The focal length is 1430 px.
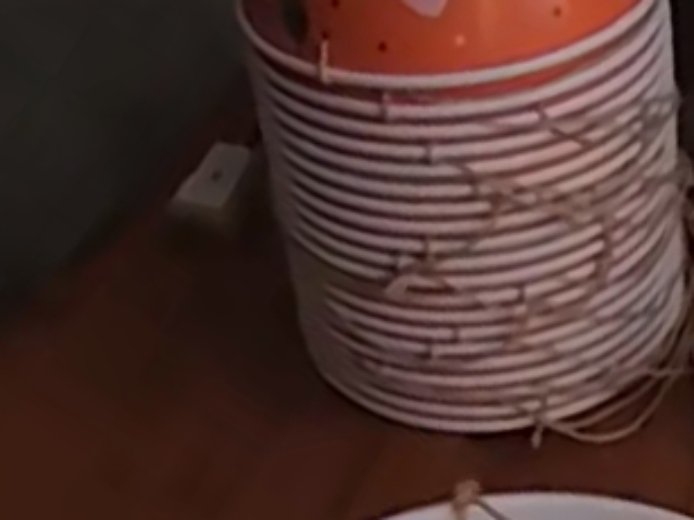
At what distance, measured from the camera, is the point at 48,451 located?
596mm

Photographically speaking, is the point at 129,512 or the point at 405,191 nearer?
the point at 405,191

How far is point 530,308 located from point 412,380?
62mm

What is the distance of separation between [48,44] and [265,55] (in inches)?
24.58

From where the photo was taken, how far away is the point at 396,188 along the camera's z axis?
504 mm

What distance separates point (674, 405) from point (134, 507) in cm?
21.2

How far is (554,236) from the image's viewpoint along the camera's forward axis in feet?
1.689

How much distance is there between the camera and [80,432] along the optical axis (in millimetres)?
604

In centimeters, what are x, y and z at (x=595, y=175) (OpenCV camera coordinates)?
(8.9, -3.0, 50.8)

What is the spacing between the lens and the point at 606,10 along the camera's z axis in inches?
18.86

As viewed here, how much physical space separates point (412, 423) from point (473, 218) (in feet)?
0.378

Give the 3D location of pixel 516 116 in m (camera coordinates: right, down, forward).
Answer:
(0.058, -0.049, 0.484)

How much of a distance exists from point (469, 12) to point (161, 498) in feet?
0.758

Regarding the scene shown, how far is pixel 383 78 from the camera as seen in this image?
479mm

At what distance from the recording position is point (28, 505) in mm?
574

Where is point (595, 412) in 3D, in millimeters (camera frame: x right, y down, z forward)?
(99, 60, 568)

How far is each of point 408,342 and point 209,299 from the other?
0.138 metres

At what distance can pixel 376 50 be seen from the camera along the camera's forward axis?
1.552 ft

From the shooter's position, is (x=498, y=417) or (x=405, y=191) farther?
(x=498, y=417)

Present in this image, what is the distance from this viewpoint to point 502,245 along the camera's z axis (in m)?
0.510
